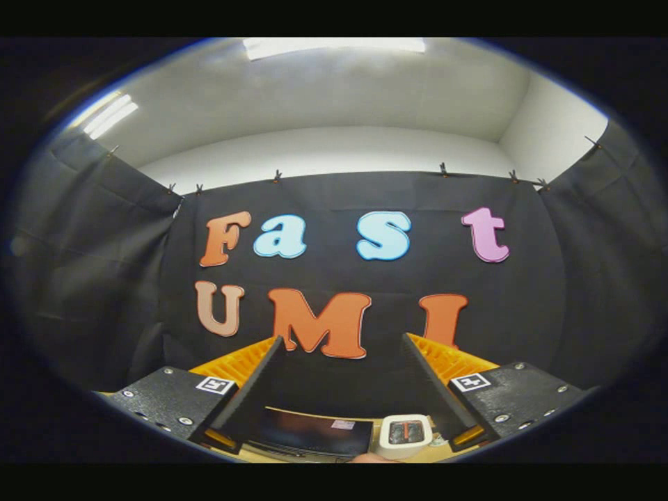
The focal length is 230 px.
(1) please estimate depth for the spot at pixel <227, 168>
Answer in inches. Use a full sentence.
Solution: The estimated depth of the spot at pixel <227, 168> from the camera is 84.1 in.
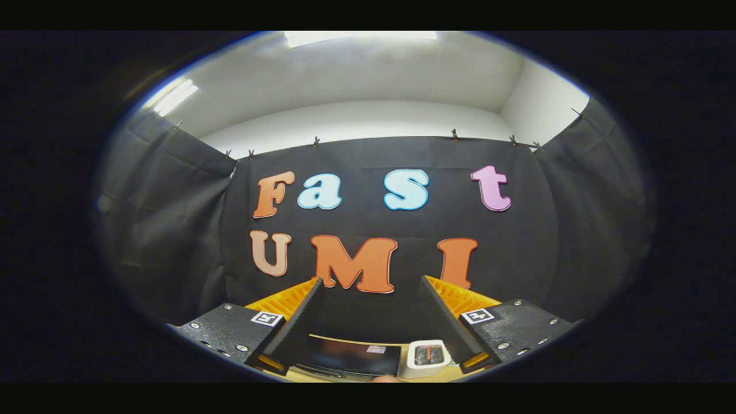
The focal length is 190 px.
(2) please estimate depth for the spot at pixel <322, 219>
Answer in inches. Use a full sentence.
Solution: The estimated depth of the spot at pixel <322, 219> from the camera is 35.1 in.
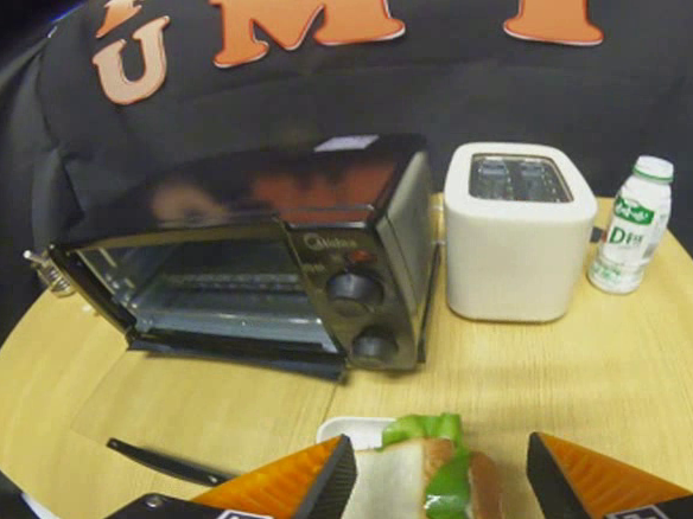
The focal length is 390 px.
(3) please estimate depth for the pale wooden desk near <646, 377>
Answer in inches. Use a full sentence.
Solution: The estimated depth of the pale wooden desk near <646, 377> from the camera is 9.6 in.
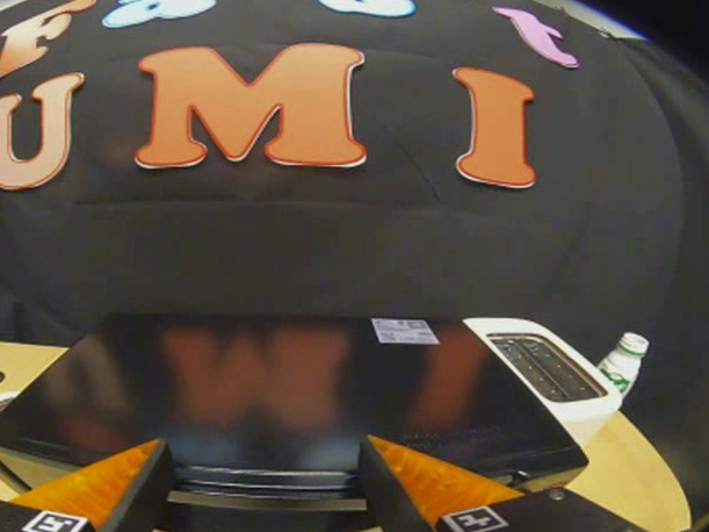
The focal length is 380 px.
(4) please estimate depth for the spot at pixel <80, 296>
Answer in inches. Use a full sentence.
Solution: The estimated depth of the spot at pixel <80, 296> from the camera is 25.3 in.
